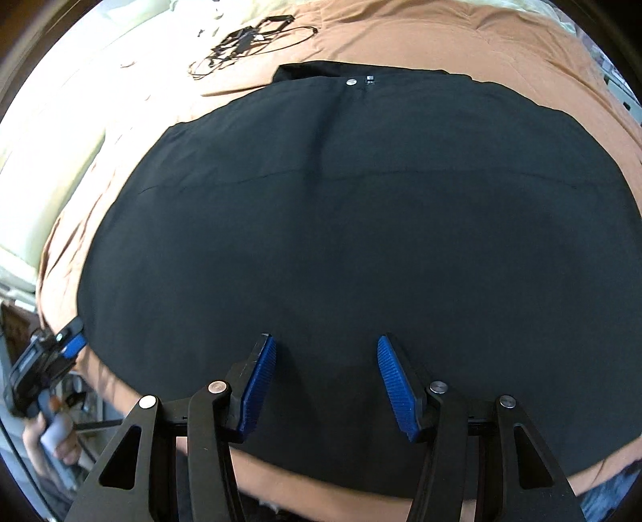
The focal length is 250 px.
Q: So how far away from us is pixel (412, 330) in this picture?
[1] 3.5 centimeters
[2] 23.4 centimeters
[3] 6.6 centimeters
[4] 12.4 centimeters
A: 4
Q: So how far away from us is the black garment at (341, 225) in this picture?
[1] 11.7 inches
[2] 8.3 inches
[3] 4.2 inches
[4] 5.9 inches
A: 4
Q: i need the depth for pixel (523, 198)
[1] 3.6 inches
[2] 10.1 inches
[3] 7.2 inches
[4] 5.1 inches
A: 4
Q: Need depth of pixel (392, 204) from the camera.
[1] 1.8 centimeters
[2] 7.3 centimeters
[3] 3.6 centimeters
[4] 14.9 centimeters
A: 4
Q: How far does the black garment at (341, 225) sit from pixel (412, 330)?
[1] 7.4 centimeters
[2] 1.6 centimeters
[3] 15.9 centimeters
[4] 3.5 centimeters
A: 1
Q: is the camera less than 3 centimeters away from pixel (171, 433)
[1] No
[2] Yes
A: 1
